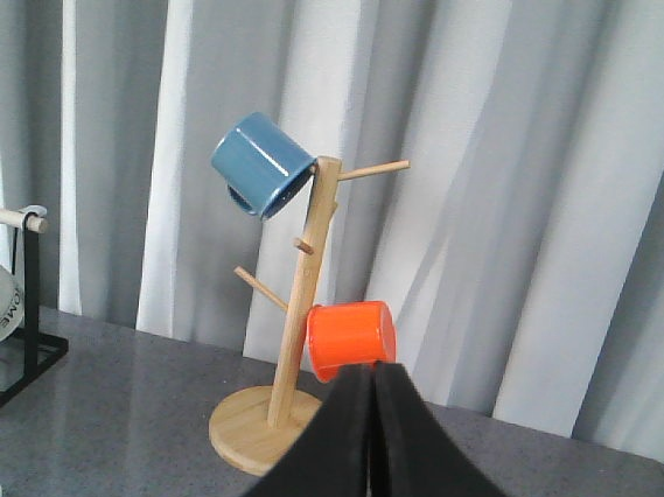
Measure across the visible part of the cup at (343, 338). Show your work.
Real size ≈ 8.2 cm
Opposite edges: (309, 346), (394, 328)
Size in pixels = √((394 - 309)² + (346 - 328)²) = 87 px
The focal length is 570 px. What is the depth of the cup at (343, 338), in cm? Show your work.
Distance = focal length · real size / size in pixels = 570 · 8.2 / 87 = 53.7 cm
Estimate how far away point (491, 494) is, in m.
0.067
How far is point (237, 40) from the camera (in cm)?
59.9
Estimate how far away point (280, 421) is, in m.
0.578
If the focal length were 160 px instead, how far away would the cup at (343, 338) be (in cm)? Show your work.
Distance = focal length · real size / size in pixels = 160 · 8.2 / 87 = 15.1 cm
